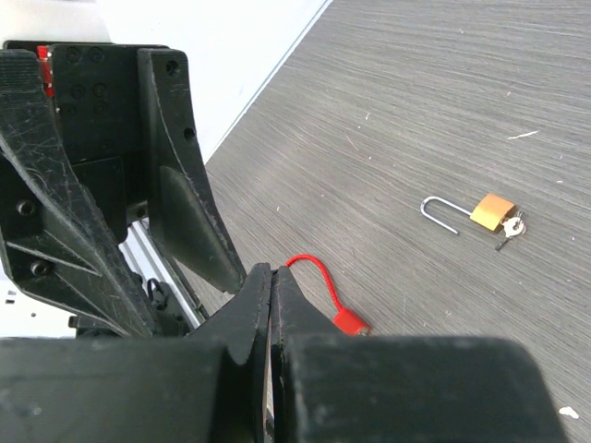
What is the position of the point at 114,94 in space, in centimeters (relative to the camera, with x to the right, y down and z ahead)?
(-8.3, -5.8, 17.8)

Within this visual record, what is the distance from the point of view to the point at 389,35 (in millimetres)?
560

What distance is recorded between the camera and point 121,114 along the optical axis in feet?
0.60

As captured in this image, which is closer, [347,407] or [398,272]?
[347,407]

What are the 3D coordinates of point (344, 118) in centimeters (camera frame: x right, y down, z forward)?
(6.5, -13.7, 53.8)

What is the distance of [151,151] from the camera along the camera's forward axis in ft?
0.61

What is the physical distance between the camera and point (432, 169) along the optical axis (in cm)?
42.8

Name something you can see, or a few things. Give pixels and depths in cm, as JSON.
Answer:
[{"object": "brass padlock", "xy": [492, 209], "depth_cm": 36.0}]

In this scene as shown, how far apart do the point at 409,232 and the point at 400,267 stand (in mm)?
38

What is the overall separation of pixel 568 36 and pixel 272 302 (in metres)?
0.46

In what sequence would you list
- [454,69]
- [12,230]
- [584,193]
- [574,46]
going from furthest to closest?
1. [454,69]
2. [574,46]
3. [584,193]
4. [12,230]

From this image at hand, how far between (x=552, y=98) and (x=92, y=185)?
40.7 centimetres

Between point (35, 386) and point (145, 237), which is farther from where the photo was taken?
point (145, 237)

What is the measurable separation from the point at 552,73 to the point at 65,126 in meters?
0.43

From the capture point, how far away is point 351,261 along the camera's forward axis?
17.16 inches

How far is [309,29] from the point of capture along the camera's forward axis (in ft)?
2.25

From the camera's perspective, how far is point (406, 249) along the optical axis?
1.327 feet

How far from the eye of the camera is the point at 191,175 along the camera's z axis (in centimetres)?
18.3
